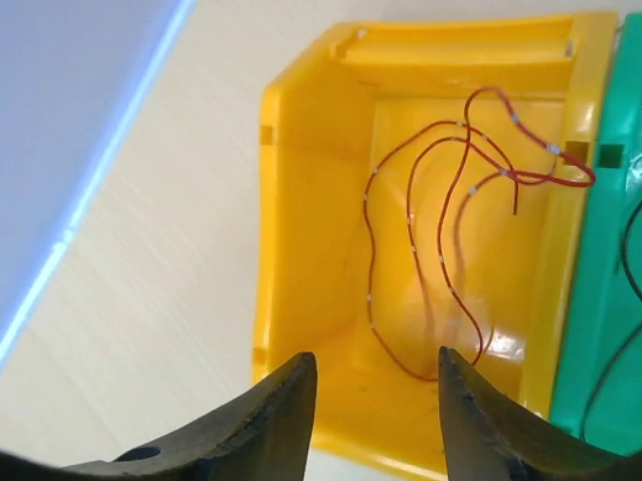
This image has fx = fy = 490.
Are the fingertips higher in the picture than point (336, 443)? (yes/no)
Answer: Yes
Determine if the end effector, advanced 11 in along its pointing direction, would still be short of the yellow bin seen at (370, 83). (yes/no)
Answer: No
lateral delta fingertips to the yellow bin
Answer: Left: 0.2 in
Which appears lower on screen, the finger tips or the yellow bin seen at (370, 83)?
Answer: The finger tips
